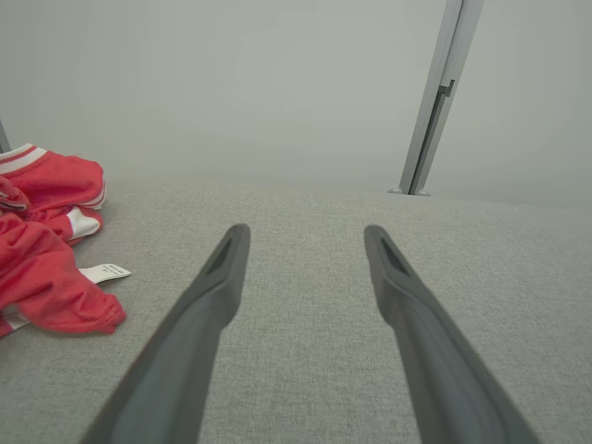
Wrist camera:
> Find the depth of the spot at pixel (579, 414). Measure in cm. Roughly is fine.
I'd estimate 18 cm.
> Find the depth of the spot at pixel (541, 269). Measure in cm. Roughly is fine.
I'd estimate 29 cm.
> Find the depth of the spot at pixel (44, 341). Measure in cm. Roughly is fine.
I'd estimate 22 cm.
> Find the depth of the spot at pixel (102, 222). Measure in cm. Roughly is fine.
I'd estimate 33 cm.
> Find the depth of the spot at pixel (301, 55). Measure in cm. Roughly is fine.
I'd estimate 61 cm.
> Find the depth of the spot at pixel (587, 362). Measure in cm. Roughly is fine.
I'd estimate 21 cm.
